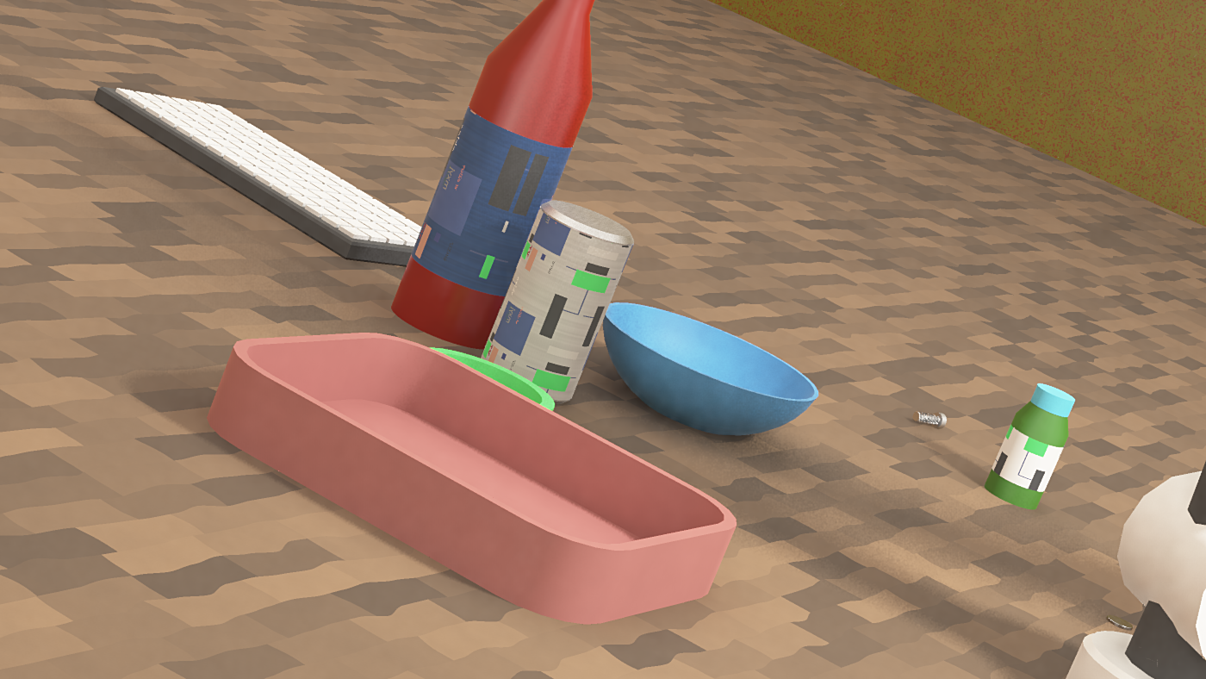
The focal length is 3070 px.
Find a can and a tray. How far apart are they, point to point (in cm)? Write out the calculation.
Can: pixel (559, 296), depth ≈ 199.8 cm
Tray: pixel (486, 457), depth ≈ 183.8 cm
Offset in the image plane ≈ 10.7 cm
Depth offset = 199.8 - 183.8 = 16.0 cm
Straight-line distance = sqrt(offset in the image plane^2 + depth offset^2) = sqrt(10.7^2 + 16.0^2) = 19.2 cm
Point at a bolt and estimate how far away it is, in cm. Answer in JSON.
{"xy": [931, 419], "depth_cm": 240.5}
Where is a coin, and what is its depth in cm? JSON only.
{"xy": [1119, 622], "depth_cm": 204.7}
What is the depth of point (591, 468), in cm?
181.3
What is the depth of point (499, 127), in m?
2.05
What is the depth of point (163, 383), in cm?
173.9
